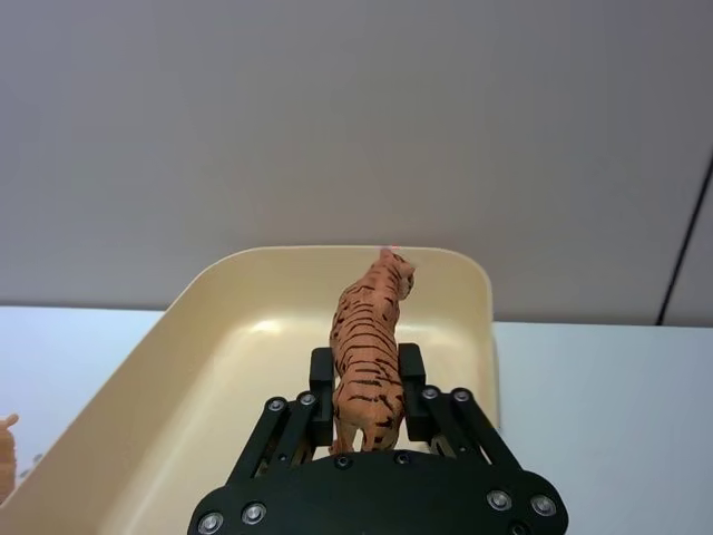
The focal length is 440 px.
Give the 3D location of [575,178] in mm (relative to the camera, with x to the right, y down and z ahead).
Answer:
(155, -63, 306)

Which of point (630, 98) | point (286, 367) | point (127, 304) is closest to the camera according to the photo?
point (630, 98)

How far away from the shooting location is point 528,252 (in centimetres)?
35.3

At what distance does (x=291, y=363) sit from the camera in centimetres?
38.9

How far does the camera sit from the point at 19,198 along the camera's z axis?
0.422m

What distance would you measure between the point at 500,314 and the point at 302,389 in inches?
7.46

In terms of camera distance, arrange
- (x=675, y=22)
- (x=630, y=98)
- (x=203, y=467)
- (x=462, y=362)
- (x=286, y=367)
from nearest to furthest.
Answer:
(x=675, y=22)
(x=630, y=98)
(x=203, y=467)
(x=462, y=362)
(x=286, y=367)

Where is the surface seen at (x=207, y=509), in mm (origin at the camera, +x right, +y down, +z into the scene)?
(-34, 57, 102)

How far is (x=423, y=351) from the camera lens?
375mm

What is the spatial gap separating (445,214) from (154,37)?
24.4 cm

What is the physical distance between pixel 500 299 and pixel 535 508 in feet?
0.997

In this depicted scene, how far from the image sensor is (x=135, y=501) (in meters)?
0.302

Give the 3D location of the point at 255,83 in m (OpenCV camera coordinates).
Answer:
(-0.069, -0.130, 0.307)

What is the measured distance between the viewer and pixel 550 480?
28.0cm

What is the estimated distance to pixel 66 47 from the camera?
1.035ft

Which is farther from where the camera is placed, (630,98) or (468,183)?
(468,183)

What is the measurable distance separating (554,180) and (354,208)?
0.494 feet

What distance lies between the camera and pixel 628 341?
0.356m

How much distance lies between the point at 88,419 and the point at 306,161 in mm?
232

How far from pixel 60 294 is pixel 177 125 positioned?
300 mm

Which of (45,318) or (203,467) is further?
(45,318)

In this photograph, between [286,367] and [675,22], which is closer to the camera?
[675,22]

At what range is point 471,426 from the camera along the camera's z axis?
138 millimetres
